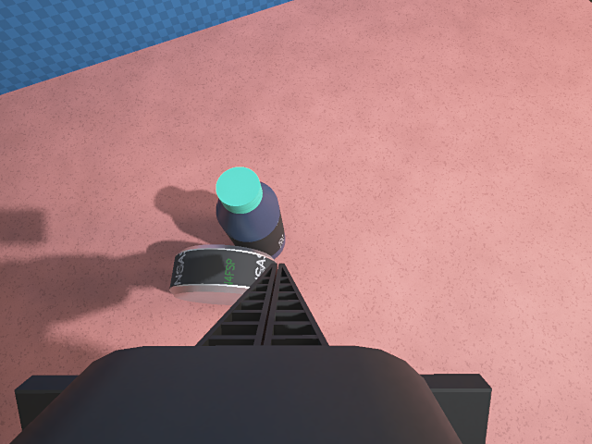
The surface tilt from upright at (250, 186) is 90°.
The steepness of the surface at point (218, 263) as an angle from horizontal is 7°.
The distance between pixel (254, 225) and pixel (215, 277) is 4.6 cm.
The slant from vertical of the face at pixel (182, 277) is 57°.
